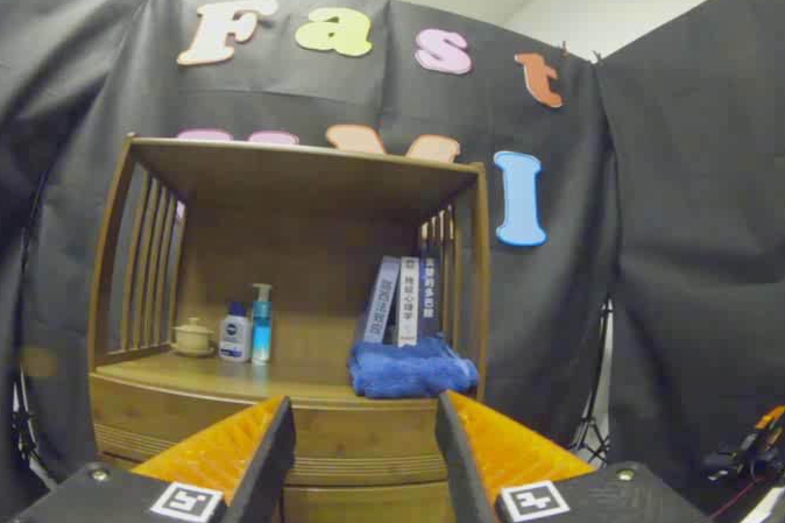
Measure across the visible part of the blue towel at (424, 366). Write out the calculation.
Actual size ≈ 16.7 cm
Endpoints: (351, 372), (472, 363)
Size in the image = √((472 − 351)² + (372 − 363)²) = 121 px
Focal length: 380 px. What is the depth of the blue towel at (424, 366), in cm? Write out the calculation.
Depth = focal length × actual size ÷ size in the image = 380 × 16.7 ÷ 121 = 52.4 cm
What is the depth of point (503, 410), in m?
0.890
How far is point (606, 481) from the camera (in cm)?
6.2
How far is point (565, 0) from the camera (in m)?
1.317
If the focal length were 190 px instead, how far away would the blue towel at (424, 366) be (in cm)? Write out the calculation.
Depth = focal length × actual size ÷ size in the image = 190 × 16.7 ÷ 121 = 26.2 cm
